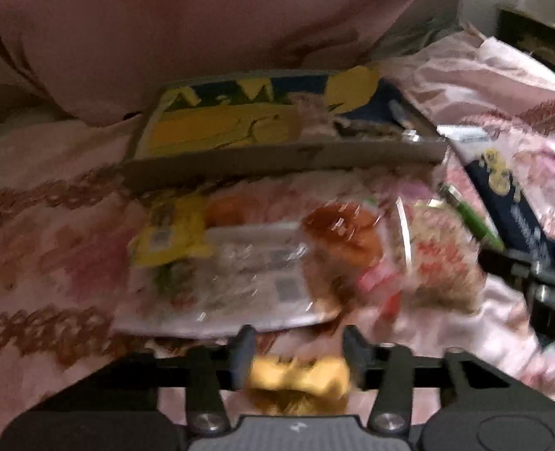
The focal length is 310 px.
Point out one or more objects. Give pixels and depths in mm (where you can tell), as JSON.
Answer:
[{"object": "yellow packet", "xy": [170, 235], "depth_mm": 204}, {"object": "shallow cardboard tray", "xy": [278, 160], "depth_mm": 297}, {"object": "rice cracker pack", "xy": [437, 260], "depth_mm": 218}, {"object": "clear printed packet", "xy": [246, 281]}, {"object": "crumpled gold snack packet", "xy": [300, 380]}]

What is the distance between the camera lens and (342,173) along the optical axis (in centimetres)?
31.3

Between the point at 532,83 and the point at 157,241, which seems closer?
the point at 157,241

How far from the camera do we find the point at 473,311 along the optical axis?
20.0 centimetres

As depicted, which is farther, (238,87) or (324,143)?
(238,87)

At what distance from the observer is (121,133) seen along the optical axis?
361 millimetres

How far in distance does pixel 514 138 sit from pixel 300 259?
36.5 cm

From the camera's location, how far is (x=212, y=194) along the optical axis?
11.45 inches

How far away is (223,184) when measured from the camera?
0.985 ft

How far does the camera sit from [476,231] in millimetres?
253

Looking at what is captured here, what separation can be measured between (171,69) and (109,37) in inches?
6.05

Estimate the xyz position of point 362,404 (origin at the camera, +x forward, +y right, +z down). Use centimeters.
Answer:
(15.7, 5.0, 10.6)

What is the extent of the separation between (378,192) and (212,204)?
159mm

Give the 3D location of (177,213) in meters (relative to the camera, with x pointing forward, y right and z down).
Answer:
(0.248, -0.084, -0.011)

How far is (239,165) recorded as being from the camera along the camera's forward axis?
295mm

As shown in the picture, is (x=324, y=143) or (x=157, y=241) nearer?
(x=157, y=241)

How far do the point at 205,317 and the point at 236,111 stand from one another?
318 mm

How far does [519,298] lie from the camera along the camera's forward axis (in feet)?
0.66
